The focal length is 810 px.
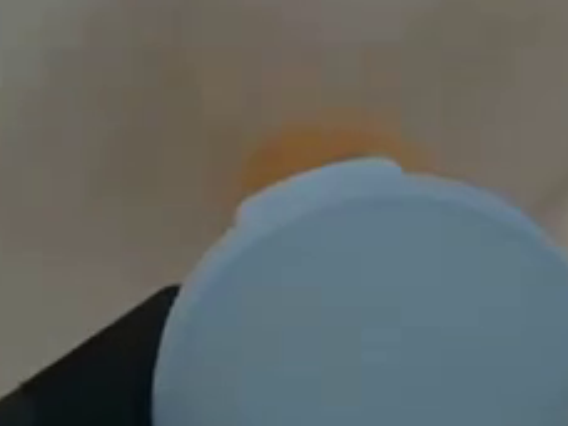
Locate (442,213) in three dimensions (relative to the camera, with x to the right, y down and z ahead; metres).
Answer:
(0.014, 0.000, 0.071)

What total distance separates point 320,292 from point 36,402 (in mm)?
27

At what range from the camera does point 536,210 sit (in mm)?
171

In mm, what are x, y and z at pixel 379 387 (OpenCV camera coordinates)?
(9, 16, 74)

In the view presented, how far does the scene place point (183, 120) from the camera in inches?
6.04

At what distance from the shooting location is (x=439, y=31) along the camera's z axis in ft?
0.52

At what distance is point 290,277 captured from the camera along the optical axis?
0.07m

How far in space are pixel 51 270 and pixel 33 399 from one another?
8.5cm

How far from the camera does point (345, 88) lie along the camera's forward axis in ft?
0.52

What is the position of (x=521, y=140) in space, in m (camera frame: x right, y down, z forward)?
(0.049, -0.015, 0.167)

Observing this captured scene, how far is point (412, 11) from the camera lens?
15.6 centimetres

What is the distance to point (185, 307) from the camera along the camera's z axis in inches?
2.89

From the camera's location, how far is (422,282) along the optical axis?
0.07m

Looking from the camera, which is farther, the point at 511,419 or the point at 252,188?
the point at 252,188

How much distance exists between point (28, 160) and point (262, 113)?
0.04 m

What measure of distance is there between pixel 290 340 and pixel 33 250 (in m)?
0.09

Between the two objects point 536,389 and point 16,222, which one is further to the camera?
point 16,222

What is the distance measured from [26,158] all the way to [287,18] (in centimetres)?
5.5

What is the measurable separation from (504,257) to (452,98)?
9.5 centimetres

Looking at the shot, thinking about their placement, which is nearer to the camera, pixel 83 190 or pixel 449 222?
pixel 449 222

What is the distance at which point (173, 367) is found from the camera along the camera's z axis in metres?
0.07
